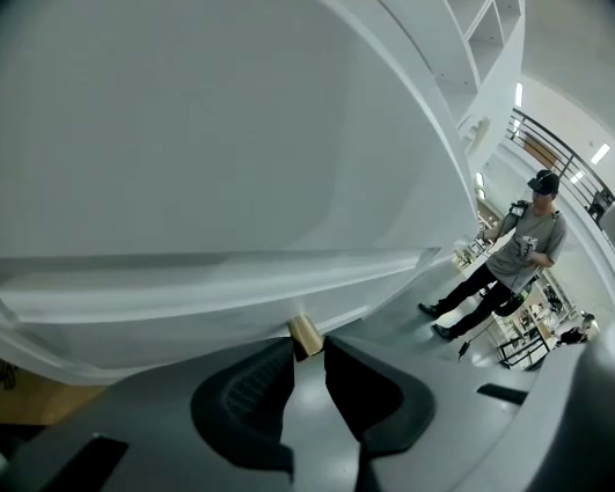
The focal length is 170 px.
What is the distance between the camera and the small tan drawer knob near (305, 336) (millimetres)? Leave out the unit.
104
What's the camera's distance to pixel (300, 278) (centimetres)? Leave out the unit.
10
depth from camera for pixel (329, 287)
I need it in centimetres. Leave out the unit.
11
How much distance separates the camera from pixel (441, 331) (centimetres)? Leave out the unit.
136
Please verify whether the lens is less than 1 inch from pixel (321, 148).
No.
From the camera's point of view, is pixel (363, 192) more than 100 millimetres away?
No.
